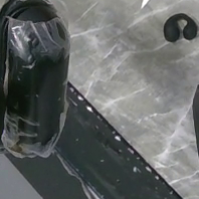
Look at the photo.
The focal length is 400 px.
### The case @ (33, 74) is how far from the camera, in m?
about 0.144 meters

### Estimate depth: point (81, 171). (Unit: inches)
about 15.6 inches

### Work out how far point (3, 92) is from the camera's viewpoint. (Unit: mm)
about 149 millimeters

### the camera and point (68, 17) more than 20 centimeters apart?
yes

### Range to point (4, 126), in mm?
about 153 millimeters

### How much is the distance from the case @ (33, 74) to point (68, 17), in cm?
about 23.3 centimeters

